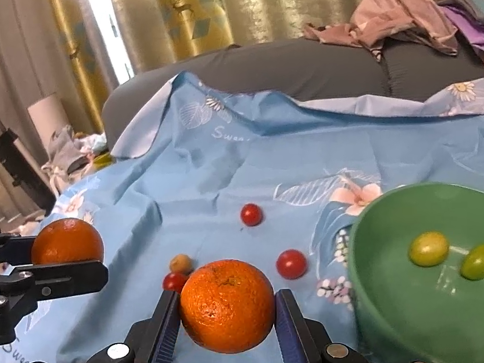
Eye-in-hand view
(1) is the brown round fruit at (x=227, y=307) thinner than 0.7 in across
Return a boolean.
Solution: False
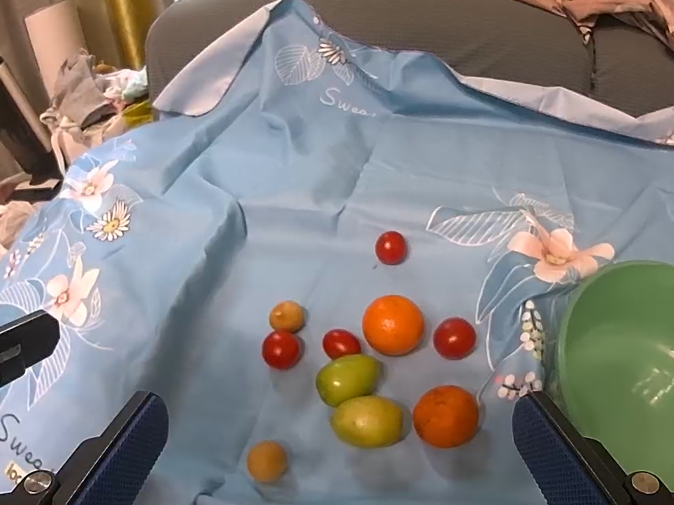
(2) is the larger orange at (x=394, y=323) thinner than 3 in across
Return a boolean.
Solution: True
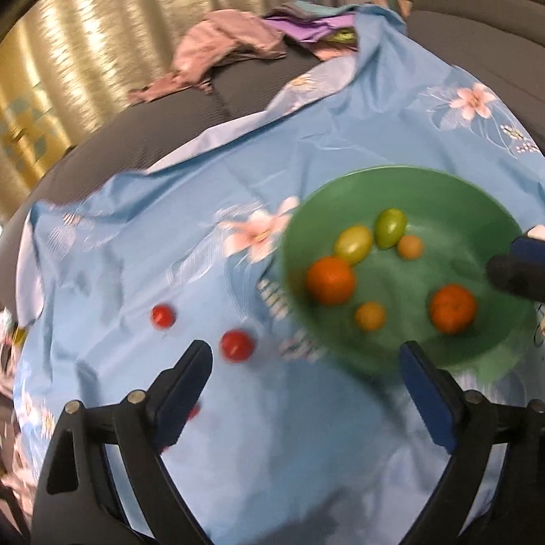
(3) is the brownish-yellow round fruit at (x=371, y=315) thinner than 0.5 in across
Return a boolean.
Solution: False
